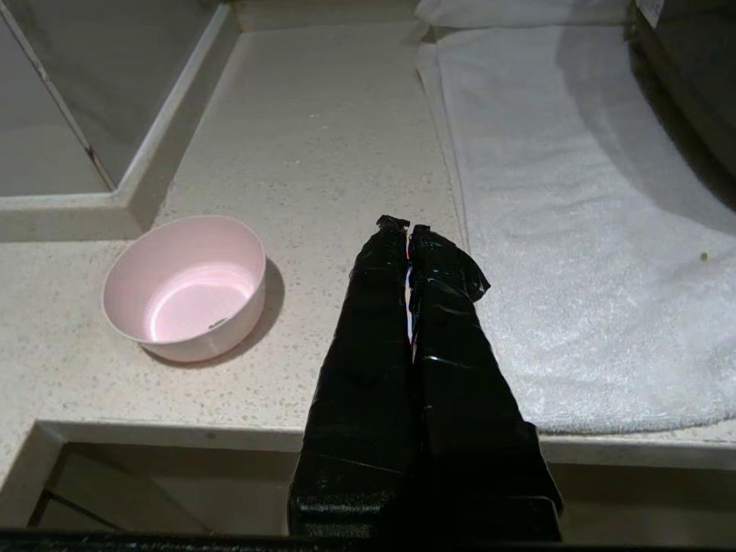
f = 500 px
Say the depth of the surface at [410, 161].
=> ~0.482 m.
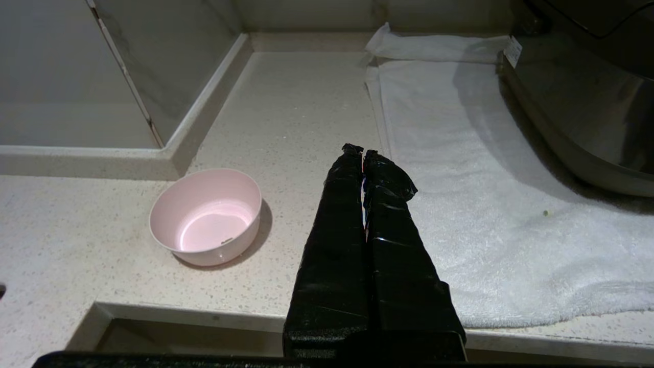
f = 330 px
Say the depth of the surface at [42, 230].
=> ~0.395 m.
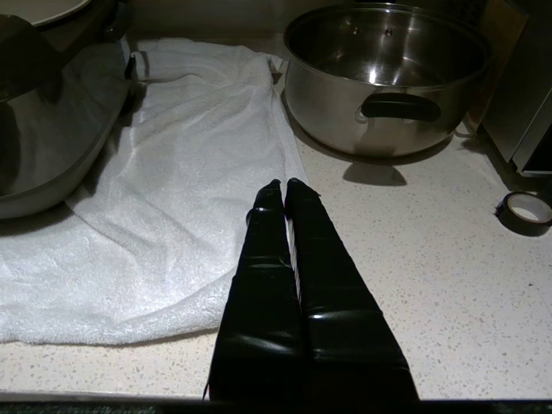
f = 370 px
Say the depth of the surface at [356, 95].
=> ~0.401 m.
